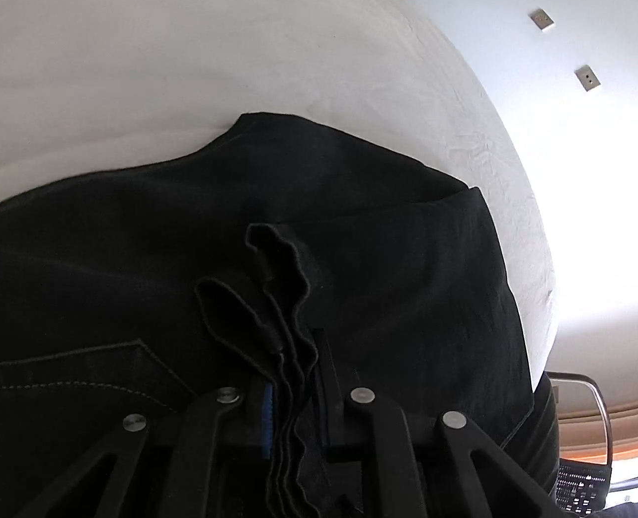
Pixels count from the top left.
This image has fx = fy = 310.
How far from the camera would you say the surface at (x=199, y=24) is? roughly 15.1 cm
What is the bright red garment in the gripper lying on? The garment is black rather than red, and it is lying on a white surface.
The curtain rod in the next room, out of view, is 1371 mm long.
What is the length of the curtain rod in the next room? The curtain rod in the next room is 1371 mm long.
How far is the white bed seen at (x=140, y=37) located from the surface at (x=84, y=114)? roughly 7.0 cm
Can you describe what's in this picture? A gripper is pinching a fold of a black garment that is lying on a white, cloth-like surface, with a pale wall and part of a metal-framed chair off to the right.
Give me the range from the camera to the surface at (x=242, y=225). roughly 13.2 cm
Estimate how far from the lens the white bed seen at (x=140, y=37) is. roughly 12.3 cm
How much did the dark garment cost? The photo doesn't show what the garment cost, so I can't tell.
